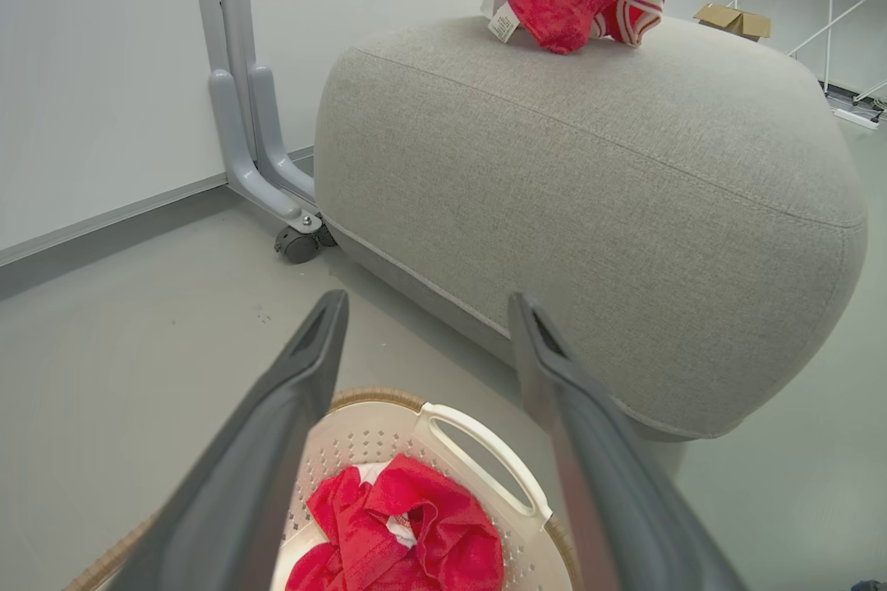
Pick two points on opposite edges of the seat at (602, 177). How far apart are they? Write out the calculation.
Physical size ≈ 49.4 cm
Endpoints: (359, 45), (843, 309)
Size in the image = √((843 − 359)² + (309 − 45)²) = 551 px
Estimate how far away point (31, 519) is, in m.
0.34
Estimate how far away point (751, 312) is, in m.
0.29
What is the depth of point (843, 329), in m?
0.68
